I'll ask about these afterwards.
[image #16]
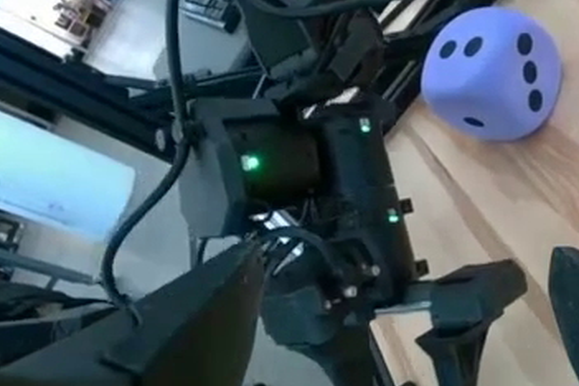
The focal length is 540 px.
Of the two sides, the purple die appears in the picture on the right.
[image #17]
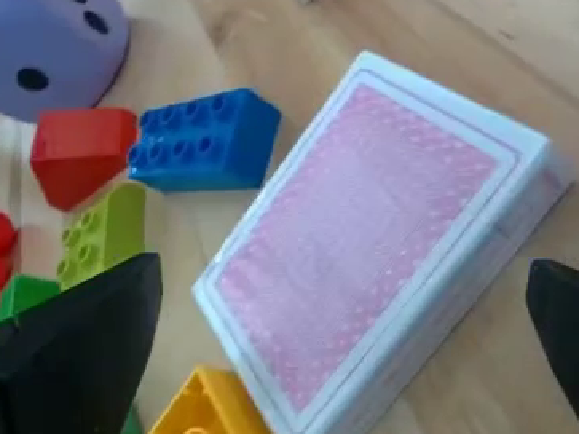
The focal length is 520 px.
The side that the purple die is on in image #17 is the left.
